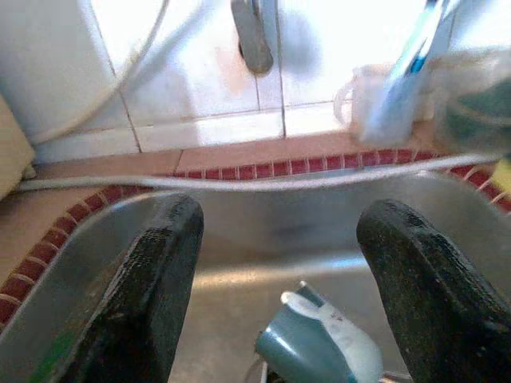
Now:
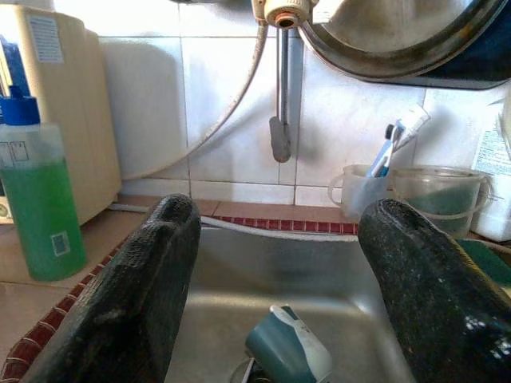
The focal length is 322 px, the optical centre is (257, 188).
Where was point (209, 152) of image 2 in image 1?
[150, 80]
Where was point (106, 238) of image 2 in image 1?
[14, 243]
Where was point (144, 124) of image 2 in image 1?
[36, 49]
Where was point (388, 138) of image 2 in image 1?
[431, 5]
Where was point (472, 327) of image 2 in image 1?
on the gripper
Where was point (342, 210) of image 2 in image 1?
[355, 133]
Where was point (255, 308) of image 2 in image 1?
[255, 282]
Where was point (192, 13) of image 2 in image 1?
out of view
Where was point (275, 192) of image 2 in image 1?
[256, 123]
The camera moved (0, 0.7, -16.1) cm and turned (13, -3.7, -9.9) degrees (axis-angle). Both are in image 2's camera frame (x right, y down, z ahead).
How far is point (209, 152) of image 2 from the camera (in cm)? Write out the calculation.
In image 1: (150, 80)
Lens distortion: small
With the camera's turn undone = (150, 80) rotated by (-13, 3.7, 9.9) degrees = (190, 144)
Disparity in x = 190 - 209 = -19 px
Pixels from centre = 190 - 257 = -67 px
Depth = (focal length * move right - pixels from centre * move ahead) / disparity = (322 * 0 - (-67) * (-16.1)) / (-19) = (0 - 1078.7) / (-19) = -1078.7 / (-19) = 56.8 cm
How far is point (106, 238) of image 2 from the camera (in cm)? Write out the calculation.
In image 1: (14, 243)
Lens distortion: small
With the camera's turn undone = (14, 243) rotated by (-13, 3.7, 9.9) degrees = (22, 275)
Disparity in x = 22 - 106 = -84 px
Pixels from centre = 22 - 257 = -235 px
Depth = (focal length * move right - pixels from centre * move ahead) / disparity = (322 * 0 - (-235) * (-16.1)) / (-84) = (0 - 3783.5) / (-84) = -3783.5 / (-84) = 45.0 cm
